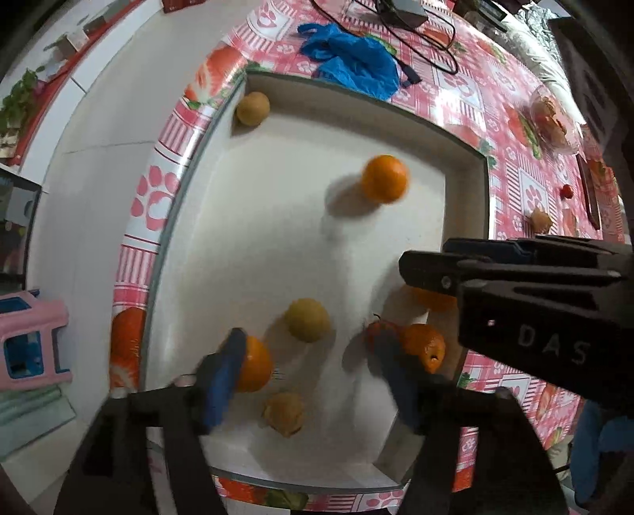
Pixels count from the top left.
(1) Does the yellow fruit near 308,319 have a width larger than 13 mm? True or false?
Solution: True
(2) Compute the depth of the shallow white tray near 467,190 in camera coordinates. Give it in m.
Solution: 0.172
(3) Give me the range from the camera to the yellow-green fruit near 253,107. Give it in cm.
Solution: 14.3
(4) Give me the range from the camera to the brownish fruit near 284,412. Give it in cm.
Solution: 13.3
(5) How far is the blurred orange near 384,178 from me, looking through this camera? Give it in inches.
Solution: 5.4
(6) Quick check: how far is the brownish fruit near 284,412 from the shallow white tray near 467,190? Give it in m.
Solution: 0.223
